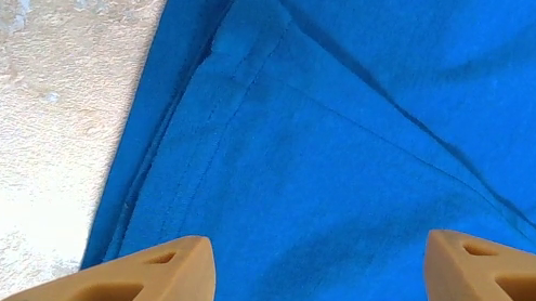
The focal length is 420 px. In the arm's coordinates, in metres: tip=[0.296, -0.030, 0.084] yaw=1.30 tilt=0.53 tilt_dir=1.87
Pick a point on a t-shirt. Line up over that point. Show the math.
T-shirt: pixel (403, 56)
Where the gripper would land: (233, 161)
Offset right in the picture ≈ 0.071 m
Offset up in the picture ≈ 0.035 m
Picture right, in the arm's axes = (cos(yaw), sin(yaw)) = (cos(1.30), sin(1.30)) = (0.267, 0.964)
Picture up, in the arm's axes = (-sin(yaw), cos(yaw)) = (-0.964, 0.267)
Move = offset right × picture right + offset up × picture up = 0.071 × (0.267, 0.964) + 0.035 × (-0.964, 0.267) = (-0.015, 0.078) m
New position = tip + move = (0.296, -0.030) + (-0.015, 0.078) = (0.281, 0.048) m
Length of the move = √((-0.015)² + 0.078²) = 0.079 m
Lined up to begin with (within 0.02 m)? 0.079 ≥ 0.02, so no
